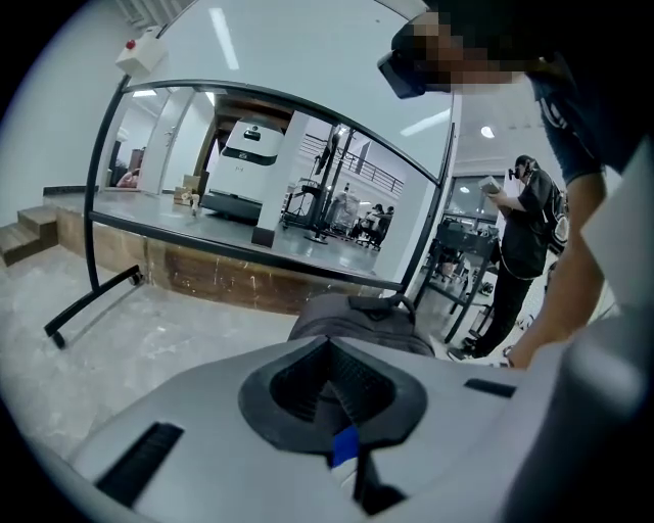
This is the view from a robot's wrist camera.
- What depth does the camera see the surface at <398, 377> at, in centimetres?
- The surface at <398, 377> sits about 5.7cm away.
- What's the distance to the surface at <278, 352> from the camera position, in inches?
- About 3.1in.
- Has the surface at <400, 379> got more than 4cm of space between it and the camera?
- Yes
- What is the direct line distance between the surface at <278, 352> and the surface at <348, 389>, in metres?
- They're about 0.051m apart.
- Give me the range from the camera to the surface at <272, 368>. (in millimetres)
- 63mm or so.
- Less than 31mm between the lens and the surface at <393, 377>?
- No
